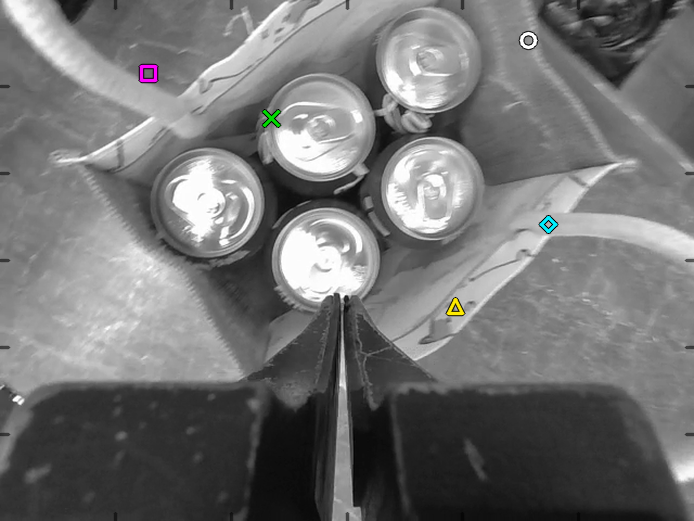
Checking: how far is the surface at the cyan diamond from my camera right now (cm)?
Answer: 18.7cm
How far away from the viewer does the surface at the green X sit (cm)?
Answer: 21.2cm
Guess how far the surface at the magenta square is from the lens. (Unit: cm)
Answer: 31.1cm
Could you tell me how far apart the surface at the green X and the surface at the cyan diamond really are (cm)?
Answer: 14.1cm
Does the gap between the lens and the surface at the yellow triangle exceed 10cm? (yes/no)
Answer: yes
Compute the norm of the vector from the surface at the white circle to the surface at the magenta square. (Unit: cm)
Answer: 26.3cm
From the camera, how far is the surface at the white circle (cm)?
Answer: 18.6cm
